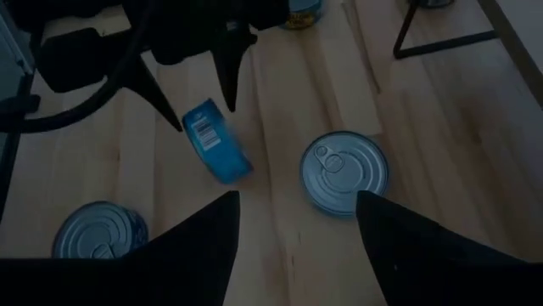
Does the teal tin seen at (214, 141) lie on the left-hand or right-hand side of the gripper?
A: right
B: left
Answer:
B
lateral offset of the can seen at (344, 166) from the gripper fingers?
A: 2.4 inches to the right
B: 2.4 inches to the left
Answer:
A
Estimate how much forward motion is left before the fingertips come level with the teal tin seen at (214, 141).
A: 5.3 inches
B: 3.2 inches
Answer:
A
how far forward along the approach axis is the can seen at (344, 166) relative to the finger tips
A: 3.9 inches
B: 2.5 inches
C: 6.1 inches
Answer:
C
